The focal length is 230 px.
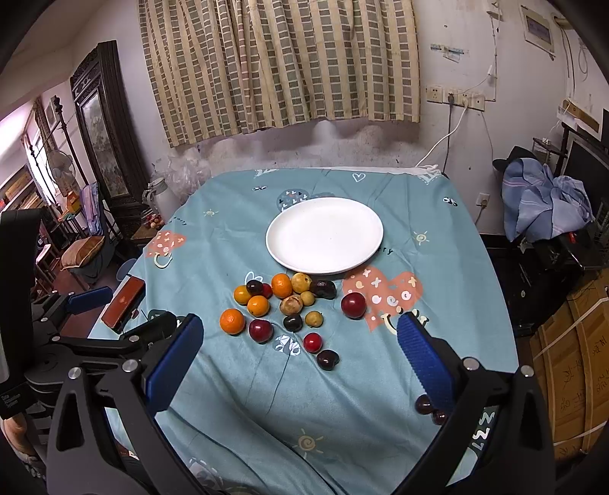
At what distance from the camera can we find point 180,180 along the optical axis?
4.089 feet

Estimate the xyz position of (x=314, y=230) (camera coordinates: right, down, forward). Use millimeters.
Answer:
(32, -45, 557)

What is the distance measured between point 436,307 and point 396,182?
1.434ft

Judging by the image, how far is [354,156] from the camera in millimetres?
1197

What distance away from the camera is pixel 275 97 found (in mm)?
889

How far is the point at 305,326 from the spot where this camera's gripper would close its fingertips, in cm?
27.0

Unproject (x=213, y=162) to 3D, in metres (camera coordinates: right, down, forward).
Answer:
(-0.576, -0.569, 1.380)

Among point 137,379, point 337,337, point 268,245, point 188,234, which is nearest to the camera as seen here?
point 137,379

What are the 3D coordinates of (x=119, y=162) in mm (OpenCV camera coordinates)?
(-1304, -619, 1218)

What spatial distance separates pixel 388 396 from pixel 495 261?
155.1 cm

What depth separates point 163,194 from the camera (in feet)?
3.499

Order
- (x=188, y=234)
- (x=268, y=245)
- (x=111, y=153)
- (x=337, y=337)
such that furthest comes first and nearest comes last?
1. (x=111, y=153)
2. (x=188, y=234)
3. (x=268, y=245)
4. (x=337, y=337)

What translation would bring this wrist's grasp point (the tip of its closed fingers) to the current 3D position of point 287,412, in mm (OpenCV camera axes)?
(-22, 195, 145)

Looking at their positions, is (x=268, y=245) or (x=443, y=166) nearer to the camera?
(x=268, y=245)

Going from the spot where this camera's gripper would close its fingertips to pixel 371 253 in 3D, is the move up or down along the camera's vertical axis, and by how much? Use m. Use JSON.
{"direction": "up", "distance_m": 0.028}

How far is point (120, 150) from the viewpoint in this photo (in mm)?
1149

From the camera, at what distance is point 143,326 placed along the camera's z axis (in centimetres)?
12.4

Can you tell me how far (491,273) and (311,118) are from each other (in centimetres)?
103.1

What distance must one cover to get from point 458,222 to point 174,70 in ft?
4.852

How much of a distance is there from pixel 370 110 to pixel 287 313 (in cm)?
91.9

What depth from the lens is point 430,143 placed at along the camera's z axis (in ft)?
3.347

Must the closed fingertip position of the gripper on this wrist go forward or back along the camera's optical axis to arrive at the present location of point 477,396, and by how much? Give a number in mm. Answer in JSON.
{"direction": "back", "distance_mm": 81}

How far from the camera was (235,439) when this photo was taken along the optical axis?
0.243 m

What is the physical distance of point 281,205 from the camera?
2.151 ft

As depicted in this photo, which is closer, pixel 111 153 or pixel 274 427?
pixel 274 427

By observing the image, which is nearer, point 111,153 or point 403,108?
point 403,108

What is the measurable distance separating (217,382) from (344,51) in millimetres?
1197
